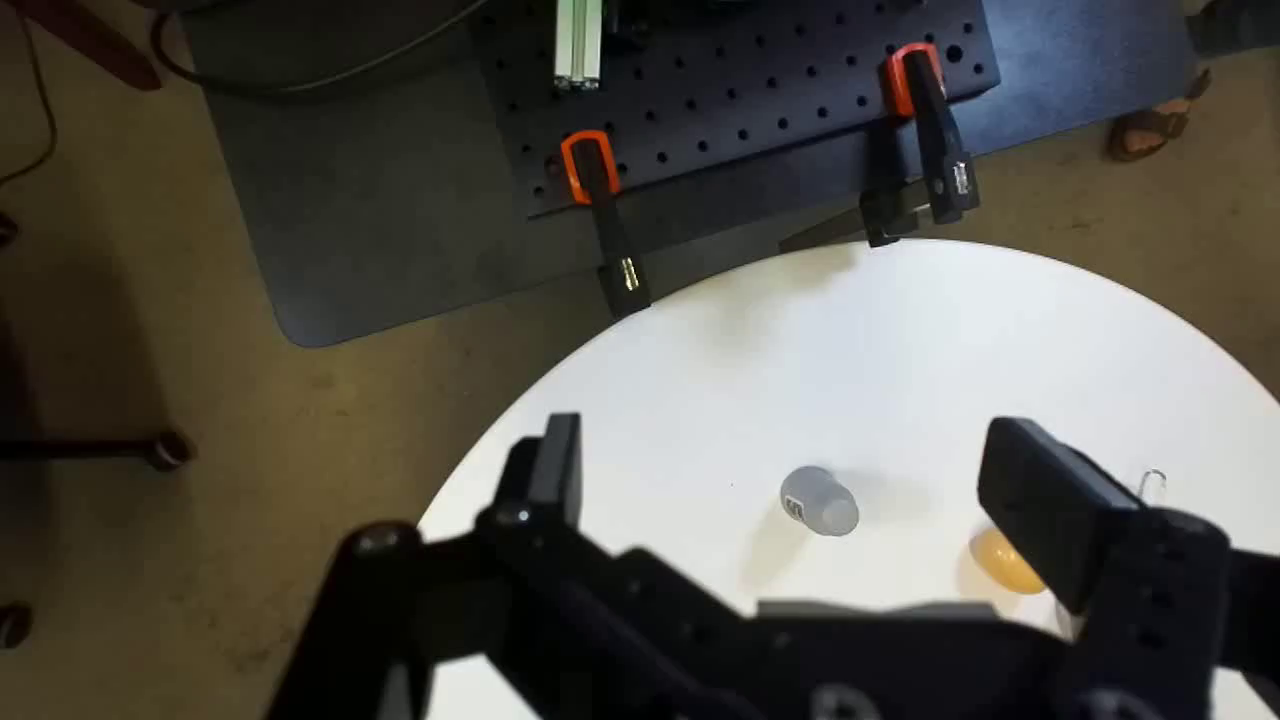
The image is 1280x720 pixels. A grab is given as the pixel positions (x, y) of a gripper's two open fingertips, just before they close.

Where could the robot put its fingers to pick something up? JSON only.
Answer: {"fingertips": [[814, 468], [835, 545]]}

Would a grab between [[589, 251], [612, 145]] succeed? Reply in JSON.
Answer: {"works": false, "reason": "slips"}

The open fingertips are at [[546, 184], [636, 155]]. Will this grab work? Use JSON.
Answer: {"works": true}

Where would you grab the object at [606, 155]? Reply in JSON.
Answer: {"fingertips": [[554, 198], [637, 175]]}

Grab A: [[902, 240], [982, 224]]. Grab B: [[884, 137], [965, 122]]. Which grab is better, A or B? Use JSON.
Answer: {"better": "B", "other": "off_balance"}

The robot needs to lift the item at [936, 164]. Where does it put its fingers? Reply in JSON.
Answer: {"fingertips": [[883, 137], [967, 124]]}

